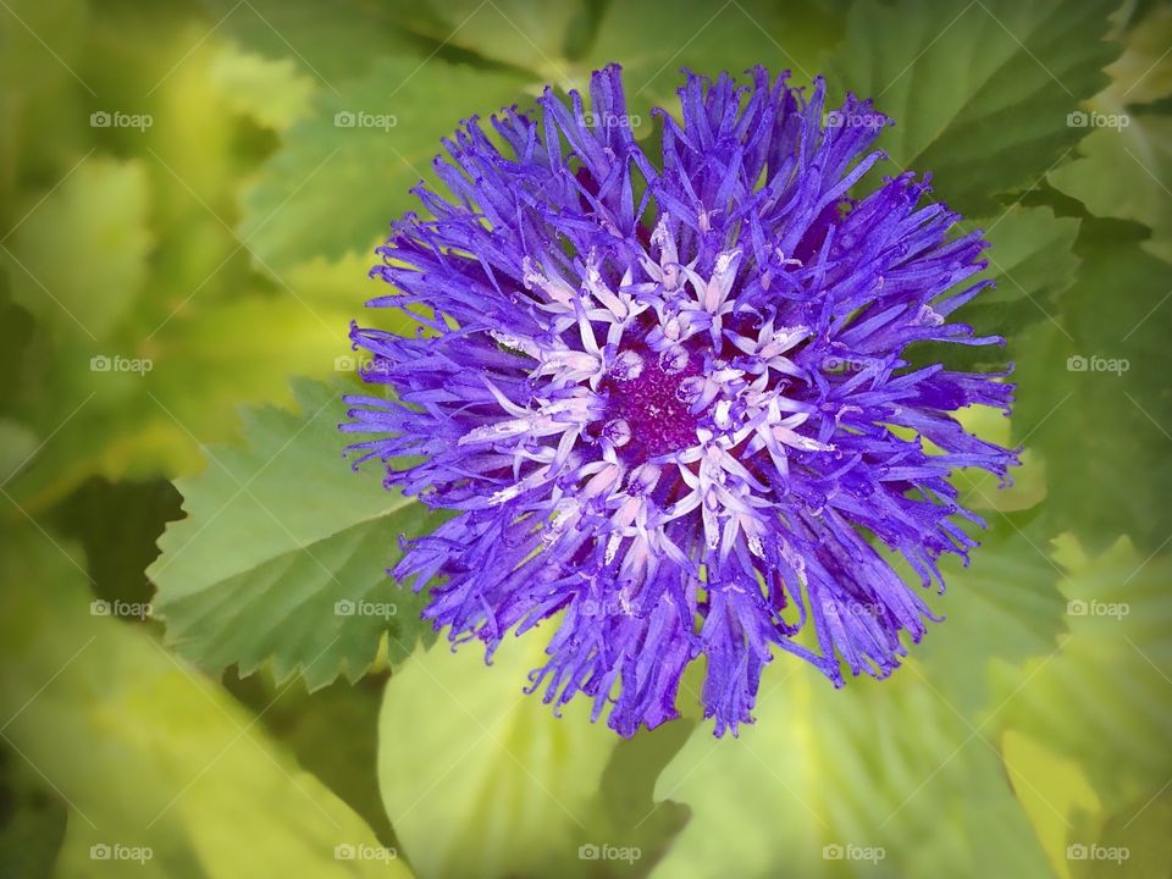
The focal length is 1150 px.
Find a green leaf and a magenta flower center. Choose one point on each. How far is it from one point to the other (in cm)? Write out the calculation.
Green leaf: pixel (288, 553), depth ≈ 6.8 cm
Magenta flower center: pixel (651, 404), depth ≈ 5.1 cm
Difference across the image ≈ 2.2 cm
Depth difference = 6.8 - 5.1 = 1.7 cm
Distance = √(difference across the image² + depth difference²) = √(2.2² + 1.7²) = 2.8 cm
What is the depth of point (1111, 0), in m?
0.062
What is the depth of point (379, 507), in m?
0.067
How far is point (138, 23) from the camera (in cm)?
7.0
